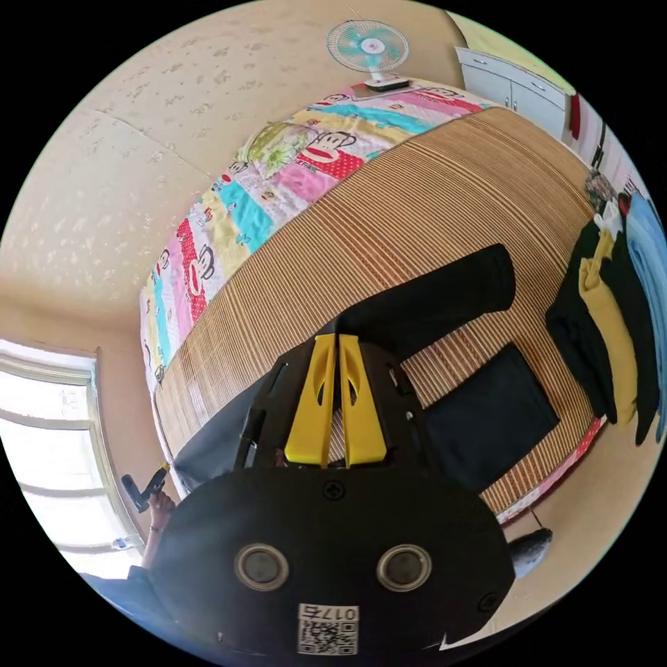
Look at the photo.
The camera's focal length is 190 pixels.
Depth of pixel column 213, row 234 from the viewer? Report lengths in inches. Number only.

26.6

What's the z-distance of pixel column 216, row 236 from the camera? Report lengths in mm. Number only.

663

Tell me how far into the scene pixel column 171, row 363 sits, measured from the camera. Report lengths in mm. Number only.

693

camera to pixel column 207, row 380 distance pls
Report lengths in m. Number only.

0.564

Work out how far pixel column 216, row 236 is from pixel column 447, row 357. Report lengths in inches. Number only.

36.0

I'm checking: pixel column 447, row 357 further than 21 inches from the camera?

No

